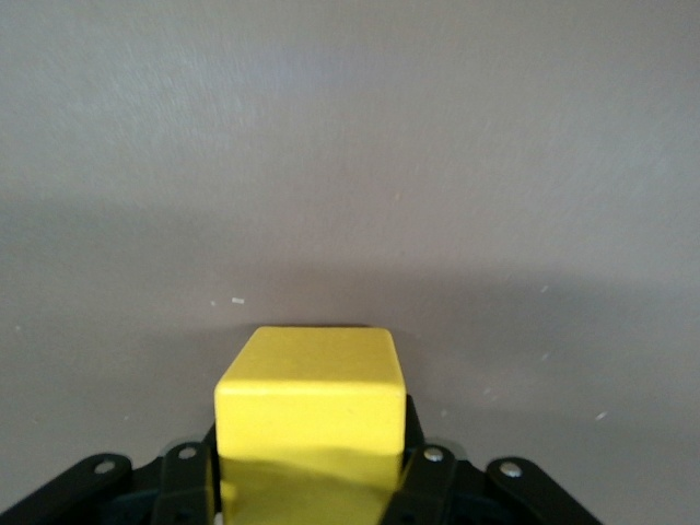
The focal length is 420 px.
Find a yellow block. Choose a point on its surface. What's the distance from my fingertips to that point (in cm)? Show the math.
Where the fingertips would meet: at (324, 418), depth ≈ 16.4 cm
Yellow block: at (310, 399), depth ≈ 10.8 cm
Ahead = object depth − fingertip depth = 10.8 − 16.4 = -5.6 cm
Right of the fingertips ≈ 0.0 cm
Down from the fingertips ≈ -2.5 cm
Straight-line distance = √(ahead² + right² + down²) = √((-5.6)² + 0.0² + (-2.5)²) = 6.1 cm
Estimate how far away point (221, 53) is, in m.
0.146
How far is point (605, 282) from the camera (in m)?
0.161
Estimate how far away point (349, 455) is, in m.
0.111
